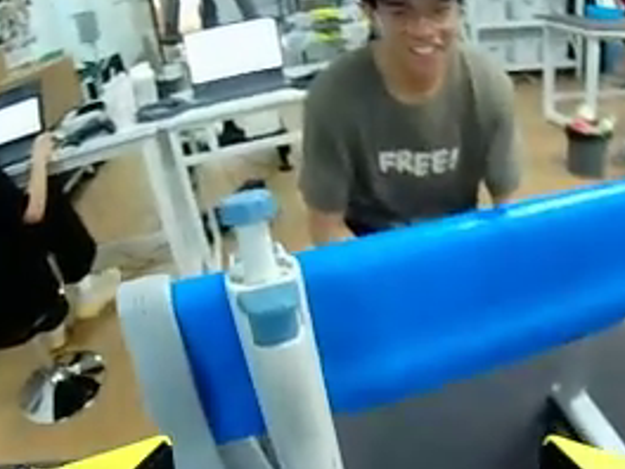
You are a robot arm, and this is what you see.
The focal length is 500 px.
The spot at <254, 55> has a depth from the camera of 1.8 m.
The spot at <24, 98> has a depth from the camera of 1.7 m.
The depth of the spot at <424, 275> is 0.2 m.
Depth-wise, of the pipette at <297, 401> and the spot at <48, 358>, the nearer is the pipette at <297, 401>.
Of the spot at <545, 185> and the spot at <65, 259>, nearest the camera position is the spot at <65, 259>.
